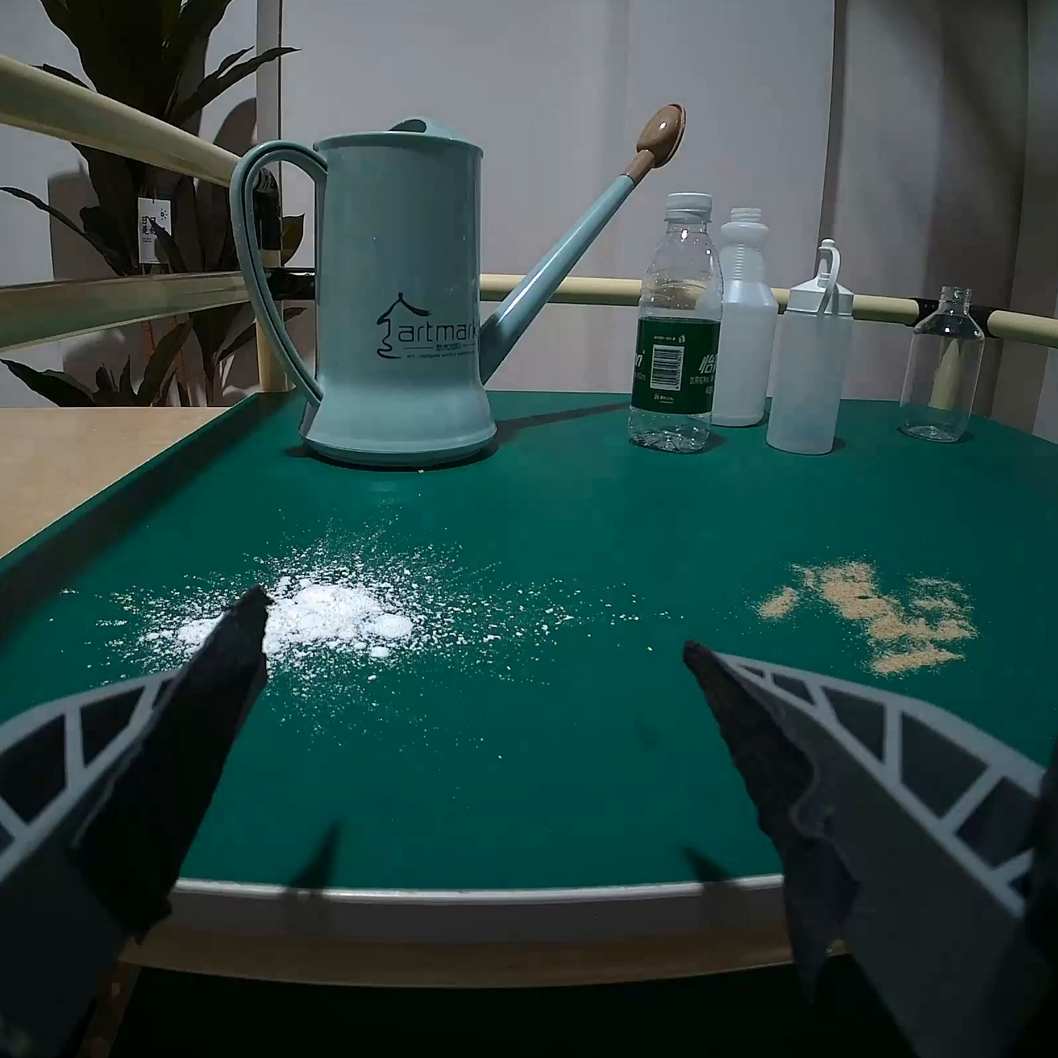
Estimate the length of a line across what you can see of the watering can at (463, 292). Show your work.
True span ≈ 20.2 cm
Endpoints: (455, 133), (472, 454)
Apparent span = √((472 - 455)² + (454 - 133)²) = 321 px
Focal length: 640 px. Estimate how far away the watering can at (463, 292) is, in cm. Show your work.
Distance from the camera = focal length · true span / apparent span = 640 · 20.2 / 321 = 40.3 cm
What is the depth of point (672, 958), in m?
0.138
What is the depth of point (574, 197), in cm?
157.6
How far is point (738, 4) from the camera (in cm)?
129.8
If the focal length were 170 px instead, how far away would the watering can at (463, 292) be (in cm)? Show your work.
Distance from the camera = focal length · true span / apparent span = 170 · 20.2 / 321 = 10.7 cm
